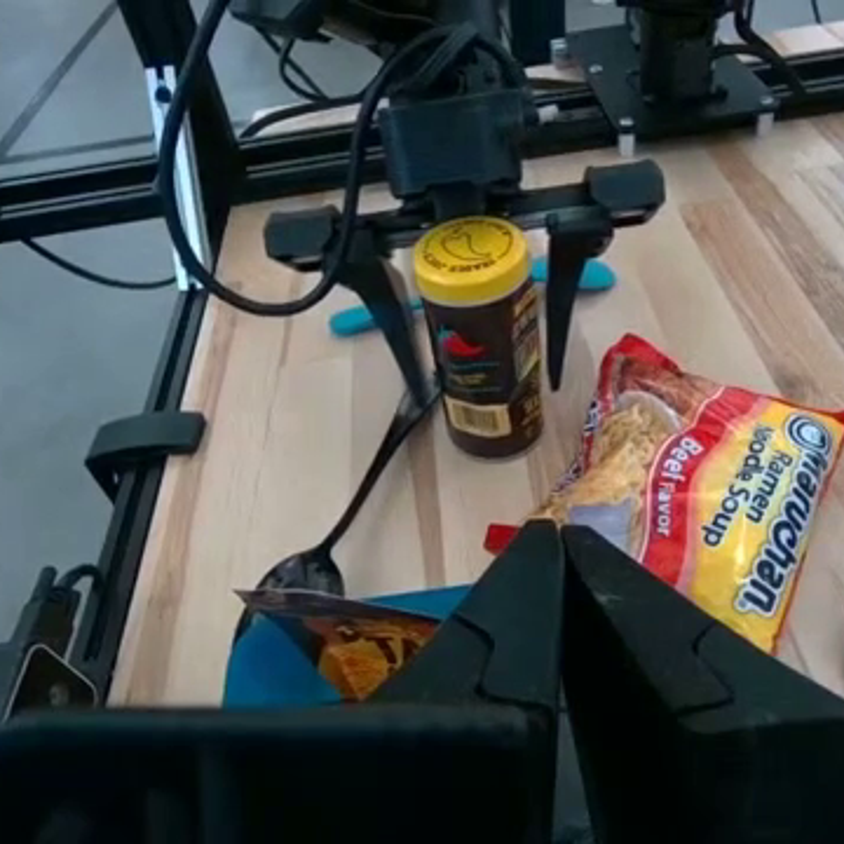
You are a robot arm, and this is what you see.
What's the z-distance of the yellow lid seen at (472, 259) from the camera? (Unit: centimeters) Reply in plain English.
Relative to the camera, the yellow lid seen at (472, 259) sits at a depth of 31.3 cm.

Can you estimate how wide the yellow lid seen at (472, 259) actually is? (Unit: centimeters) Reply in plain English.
The yellow lid seen at (472, 259) is roughly 4.7 cm across.

